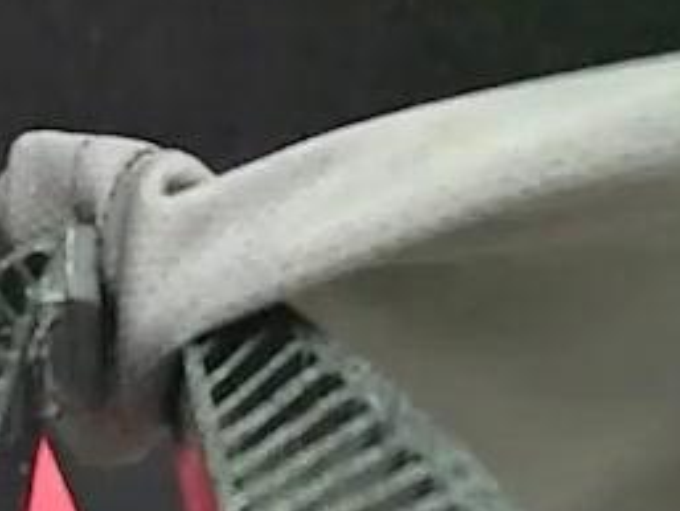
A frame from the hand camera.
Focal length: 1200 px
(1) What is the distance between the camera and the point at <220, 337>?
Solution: 117 mm.
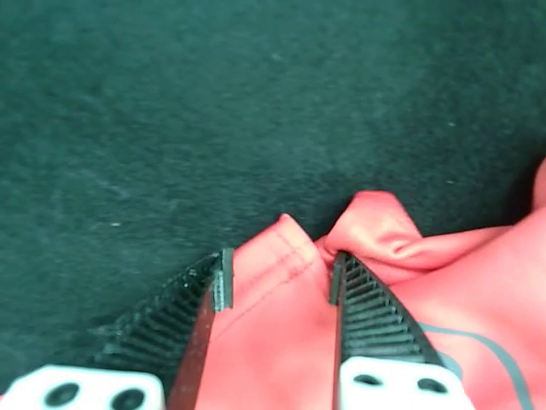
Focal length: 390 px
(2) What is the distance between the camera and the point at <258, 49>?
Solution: 146 mm.
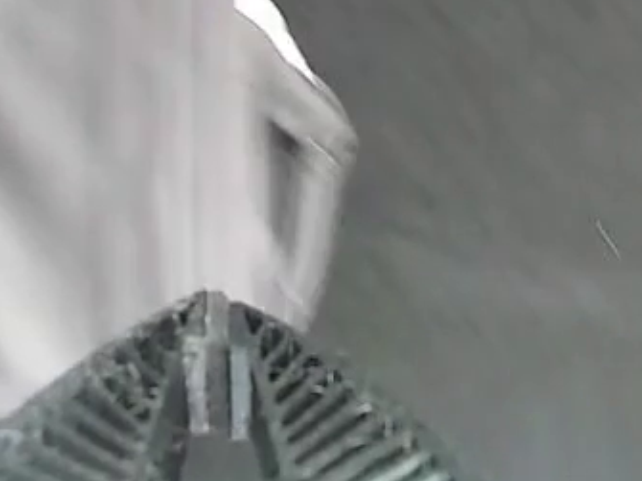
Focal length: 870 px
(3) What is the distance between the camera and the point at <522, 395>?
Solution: 254 mm.
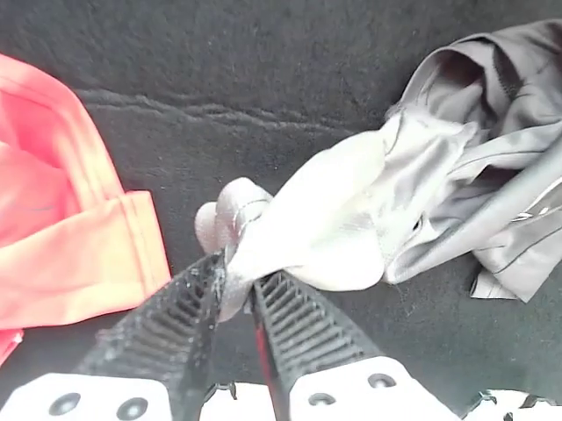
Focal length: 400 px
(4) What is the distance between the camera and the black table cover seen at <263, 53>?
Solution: 244 mm.
